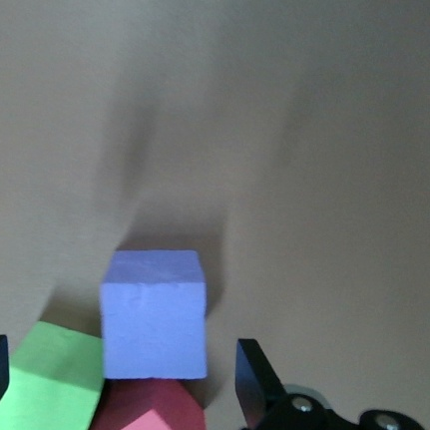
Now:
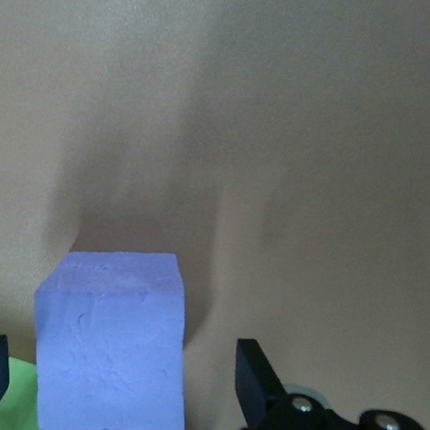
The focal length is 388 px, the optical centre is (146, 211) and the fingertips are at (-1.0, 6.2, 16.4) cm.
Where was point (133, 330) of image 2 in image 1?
[169, 308]
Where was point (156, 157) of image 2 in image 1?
[179, 178]
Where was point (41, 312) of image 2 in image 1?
[104, 297]
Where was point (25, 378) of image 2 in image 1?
[86, 345]
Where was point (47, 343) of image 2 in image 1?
[109, 318]
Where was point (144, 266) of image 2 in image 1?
[174, 262]
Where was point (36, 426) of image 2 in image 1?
[102, 375]
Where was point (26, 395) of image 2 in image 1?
[89, 356]
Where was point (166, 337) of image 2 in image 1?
[192, 313]
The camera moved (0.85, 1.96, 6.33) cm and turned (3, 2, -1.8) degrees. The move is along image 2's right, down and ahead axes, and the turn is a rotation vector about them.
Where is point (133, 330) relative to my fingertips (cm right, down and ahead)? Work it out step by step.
Match in image 1: (169, 308)
Lens distortion: small
Corrected for the turn = (169, 308) rotated by (-3, -2, 1.8) degrees = (152, 330)
Shift in x = 152 - 133 = 19 px
Pixels from centre = 152 - 146 = 6 px
Depth = (focal length * move right - pixels from centre * move ahead) / shift = (388 * 0.85 - 6 * 6.33) / 19 = (329.8 - 37.98) / 19 = 291.82 / 19 = 15.4 cm
Right of the camera = (x - centre x) * depth / focal length = (133 - 146) * 15.4 / 388 = -0.5 cm
Down from the camera = (y - centre y) * depth / focal length = (330 - 211) * 15.4 / 388 = 4.7 cm
Offset = (right, down, depth) - fingertips = (-0.5, 4.7, 15.4) - (-1.0, 6.2, 16.4) = (0.5, -1.5, -1.0) cm
Between the fingers? maybe
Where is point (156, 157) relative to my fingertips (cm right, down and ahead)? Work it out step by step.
Match in image 1: (179, 178)
Lens distortion: small
Corrected for the turn = (179, 178) rotated by (-3, -2, 1.8) degrees = (166, 199)
Shift in y = 199 - 157 = 42 px
Pixels from centre = 199 - 211 = -12 px
Depth = (focal length * move down - pixels from centre * move ahead) / shift = (388 * 1.96 - (-12) * 6.33) / 42 = (760.48 - (-75.96)) / 42 = 836.44 / 42 = 19.9 cm
Right of the camera = (x - centre x) * depth / focal length = (156 - 146) * 19.9 / 388 = 0.5 cm
Down from the camera = (y - centre y) * depth / focal length = (157 - 211) * 19.9 / 388 = -2.8 cm
Offset = (right, down, depth) - fingertips = (0.5, -2.8, 19.9) - (-1.0, 6.2, 16.4) = (1.5, -9.0, 3.5) cm
Between the fingers? no
